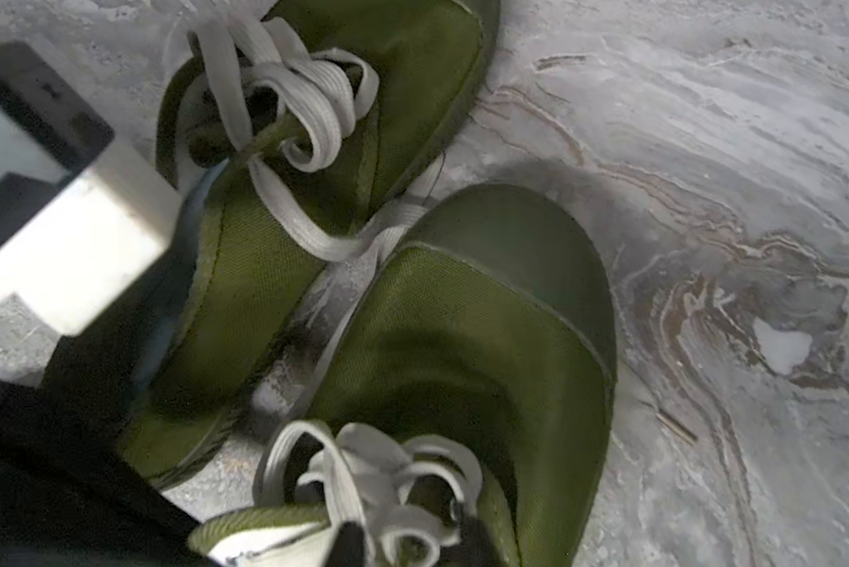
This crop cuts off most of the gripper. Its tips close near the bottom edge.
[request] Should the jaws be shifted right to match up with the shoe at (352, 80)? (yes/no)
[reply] no
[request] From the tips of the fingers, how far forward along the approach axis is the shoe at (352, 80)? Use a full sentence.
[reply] Ignoring sideways offset, the shoe at (352, 80) is ahead of the fingertips along the gripper's axis by 139 millimeters.
